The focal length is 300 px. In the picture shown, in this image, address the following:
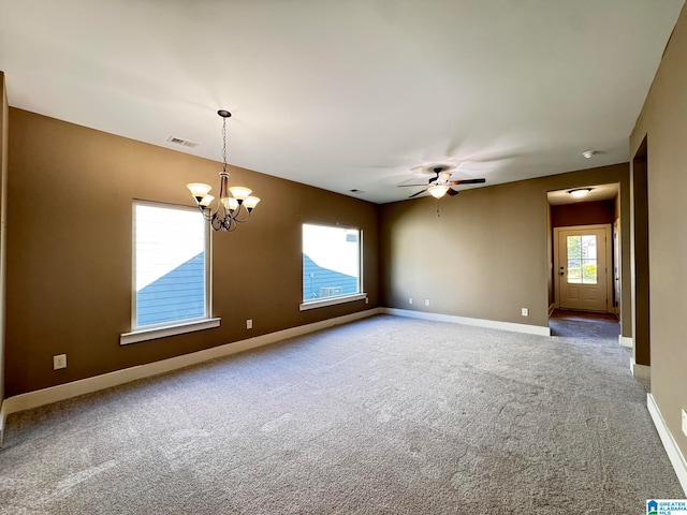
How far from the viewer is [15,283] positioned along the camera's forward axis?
2656 millimetres

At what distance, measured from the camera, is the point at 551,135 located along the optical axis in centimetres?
334

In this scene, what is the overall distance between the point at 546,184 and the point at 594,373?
125 inches

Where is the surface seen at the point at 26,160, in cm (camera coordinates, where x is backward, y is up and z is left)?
(-273, 90, 293)

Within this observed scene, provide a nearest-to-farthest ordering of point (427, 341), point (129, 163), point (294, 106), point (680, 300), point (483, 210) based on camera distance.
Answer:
point (680, 300)
point (294, 106)
point (129, 163)
point (427, 341)
point (483, 210)

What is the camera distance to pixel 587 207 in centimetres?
708

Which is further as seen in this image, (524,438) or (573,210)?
(573,210)

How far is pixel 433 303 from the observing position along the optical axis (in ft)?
21.1

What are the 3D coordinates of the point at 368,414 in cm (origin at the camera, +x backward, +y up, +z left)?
(-250, -133, -21)

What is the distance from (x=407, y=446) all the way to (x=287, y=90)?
2.88 metres

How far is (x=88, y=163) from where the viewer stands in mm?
3078

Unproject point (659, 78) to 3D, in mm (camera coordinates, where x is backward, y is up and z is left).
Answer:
(-2152, 1301, -2301)

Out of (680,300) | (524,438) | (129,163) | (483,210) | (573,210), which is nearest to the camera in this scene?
(680,300)

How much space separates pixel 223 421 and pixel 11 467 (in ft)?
4.16

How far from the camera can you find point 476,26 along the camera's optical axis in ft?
5.83

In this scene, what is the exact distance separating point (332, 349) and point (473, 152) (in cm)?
332

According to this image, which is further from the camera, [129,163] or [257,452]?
[129,163]

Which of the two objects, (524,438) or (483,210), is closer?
(524,438)

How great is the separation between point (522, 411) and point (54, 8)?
4.24 metres

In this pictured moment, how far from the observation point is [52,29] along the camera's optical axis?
1.80 m

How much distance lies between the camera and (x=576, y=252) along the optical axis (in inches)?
287

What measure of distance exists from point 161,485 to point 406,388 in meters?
2.12

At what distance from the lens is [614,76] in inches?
89.4
